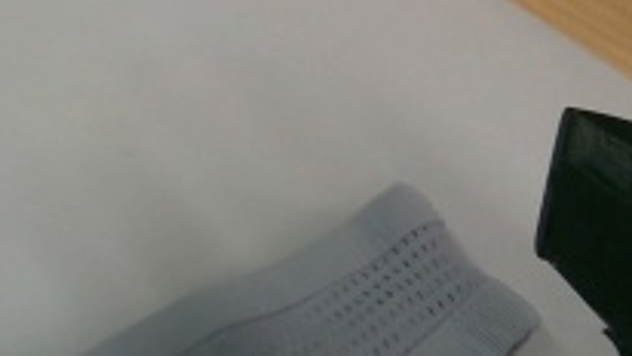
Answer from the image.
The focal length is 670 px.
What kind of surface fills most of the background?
A plain, whitish flat surface

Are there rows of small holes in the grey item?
Yes, the grey item has rows of small holes in it.

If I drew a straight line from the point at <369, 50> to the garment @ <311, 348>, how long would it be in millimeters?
About 112 mm apart.

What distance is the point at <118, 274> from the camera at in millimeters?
190 mm from the camera.

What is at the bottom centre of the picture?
It is a piece of knitted fabric that looks like part of a sock or similar garment.

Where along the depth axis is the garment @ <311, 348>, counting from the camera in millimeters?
That's 179 mm.

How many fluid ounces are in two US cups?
There are 16 US fluid ounces in two US cups.

